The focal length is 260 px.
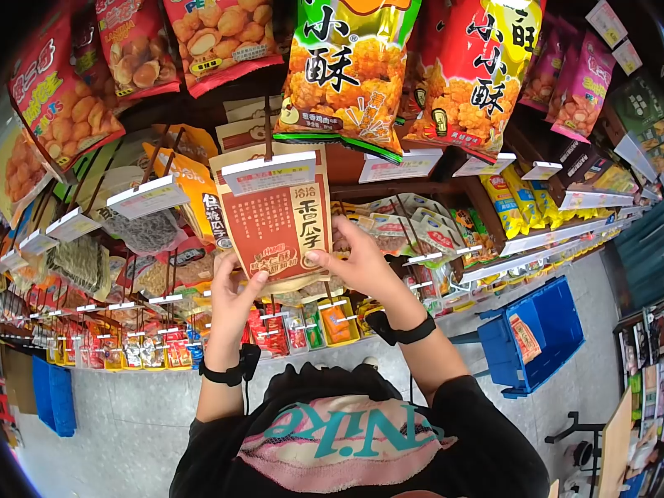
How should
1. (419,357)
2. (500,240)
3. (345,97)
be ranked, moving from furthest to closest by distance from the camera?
(500,240)
(419,357)
(345,97)

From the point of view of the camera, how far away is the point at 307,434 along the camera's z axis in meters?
0.242

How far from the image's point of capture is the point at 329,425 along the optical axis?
262 millimetres

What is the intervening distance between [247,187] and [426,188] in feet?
1.758

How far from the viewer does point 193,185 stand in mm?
298

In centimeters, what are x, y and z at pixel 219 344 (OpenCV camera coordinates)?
(-16.7, 13.8, 32.9)

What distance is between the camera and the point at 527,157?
0.980 feet

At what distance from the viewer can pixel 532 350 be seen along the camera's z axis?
2.547 feet

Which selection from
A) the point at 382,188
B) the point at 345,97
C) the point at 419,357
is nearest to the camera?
the point at 345,97

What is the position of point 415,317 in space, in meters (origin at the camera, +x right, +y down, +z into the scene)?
(0.120, 0.099, 0.344)

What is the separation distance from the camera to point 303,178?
231 millimetres

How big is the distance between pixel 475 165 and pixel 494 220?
33.0 centimetres

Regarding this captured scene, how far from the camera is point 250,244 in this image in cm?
30.8

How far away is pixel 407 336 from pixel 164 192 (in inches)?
14.24

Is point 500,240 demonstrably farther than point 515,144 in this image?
Yes

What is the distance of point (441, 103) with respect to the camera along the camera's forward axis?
156 mm

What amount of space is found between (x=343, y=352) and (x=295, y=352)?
0.328m

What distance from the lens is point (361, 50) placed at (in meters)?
0.109

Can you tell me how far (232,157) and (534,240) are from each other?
68.4 centimetres

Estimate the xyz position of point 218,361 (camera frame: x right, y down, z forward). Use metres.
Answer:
(-0.174, 0.166, 0.328)

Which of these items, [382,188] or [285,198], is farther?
[382,188]

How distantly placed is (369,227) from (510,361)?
2.835ft

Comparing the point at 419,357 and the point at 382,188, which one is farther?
the point at 382,188
